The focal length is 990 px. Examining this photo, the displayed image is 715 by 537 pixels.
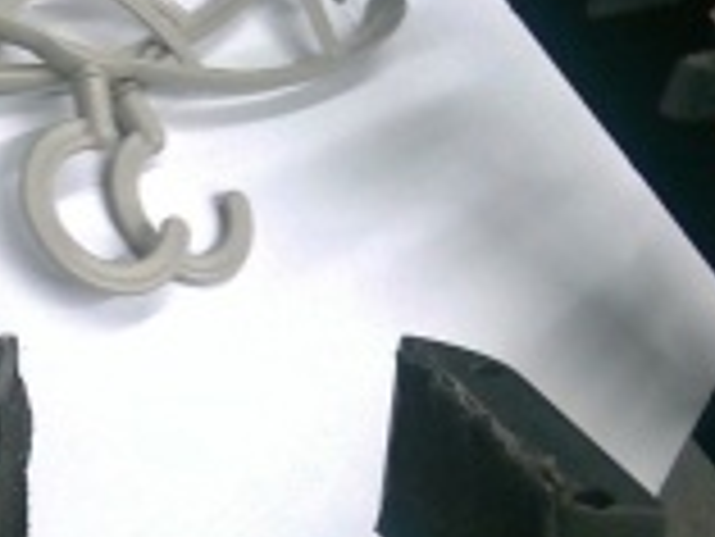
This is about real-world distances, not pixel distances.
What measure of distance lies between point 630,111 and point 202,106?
0.388 m

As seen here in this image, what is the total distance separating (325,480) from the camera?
36.8 centimetres

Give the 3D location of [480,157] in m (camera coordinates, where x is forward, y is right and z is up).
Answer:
(0.559, 0.061, 0.058)

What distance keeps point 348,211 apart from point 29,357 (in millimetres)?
190

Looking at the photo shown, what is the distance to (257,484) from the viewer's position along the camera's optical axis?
343 mm

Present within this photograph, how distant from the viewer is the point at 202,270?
1.199ft

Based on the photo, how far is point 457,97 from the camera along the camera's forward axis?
0.572 m

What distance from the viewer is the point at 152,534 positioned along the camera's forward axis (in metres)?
0.302

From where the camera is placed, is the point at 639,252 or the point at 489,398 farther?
the point at 639,252

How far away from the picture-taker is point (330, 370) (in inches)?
15.62

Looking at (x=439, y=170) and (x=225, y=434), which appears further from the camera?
(x=439, y=170)

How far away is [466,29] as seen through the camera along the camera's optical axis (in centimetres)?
61.9

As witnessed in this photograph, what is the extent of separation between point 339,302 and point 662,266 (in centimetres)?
29.1

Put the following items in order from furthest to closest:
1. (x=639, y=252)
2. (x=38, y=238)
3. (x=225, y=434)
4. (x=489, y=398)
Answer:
(x=639, y=252) > (x=225, y=434) > (x=38, y=238) > (x=489, y=398)

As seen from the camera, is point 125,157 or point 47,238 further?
point 125,157

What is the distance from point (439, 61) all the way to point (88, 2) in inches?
9.21

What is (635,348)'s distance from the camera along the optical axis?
57.8cm

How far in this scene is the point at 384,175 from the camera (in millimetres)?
489

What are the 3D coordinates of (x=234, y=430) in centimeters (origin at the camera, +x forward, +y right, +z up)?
(34.6, -4.3, -5.7)

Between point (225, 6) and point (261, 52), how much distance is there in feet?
0.096

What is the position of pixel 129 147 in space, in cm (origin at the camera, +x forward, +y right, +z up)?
(36.2, -8.4, 4.5)

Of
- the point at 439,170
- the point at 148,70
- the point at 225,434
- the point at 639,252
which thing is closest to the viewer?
the point at 225,434

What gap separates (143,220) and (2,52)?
80 millimetres
